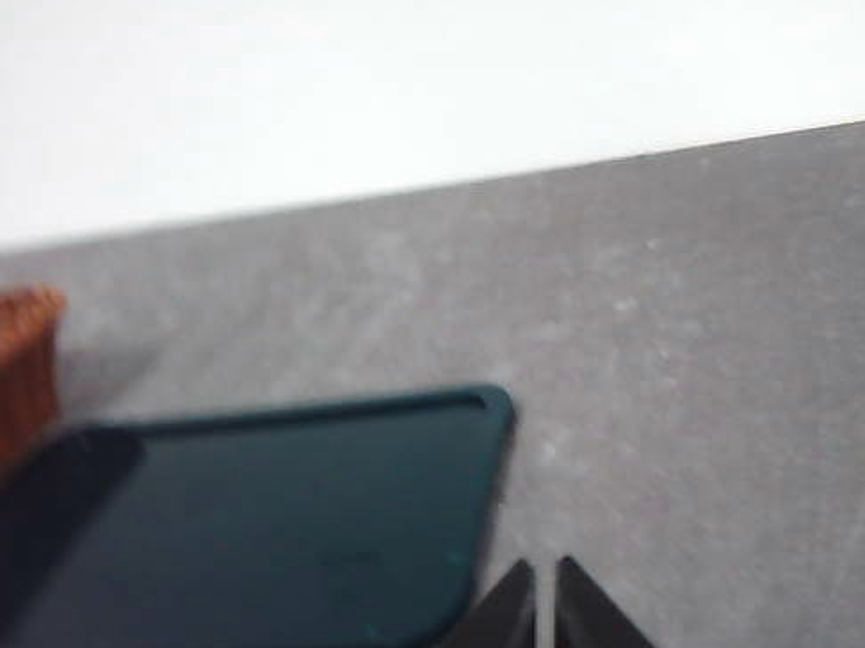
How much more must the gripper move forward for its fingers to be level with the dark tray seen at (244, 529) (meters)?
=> 0.198 m
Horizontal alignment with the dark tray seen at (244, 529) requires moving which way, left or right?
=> Left
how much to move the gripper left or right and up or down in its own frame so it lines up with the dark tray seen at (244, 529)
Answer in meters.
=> Left: 0.128 m; down: 0.108 m
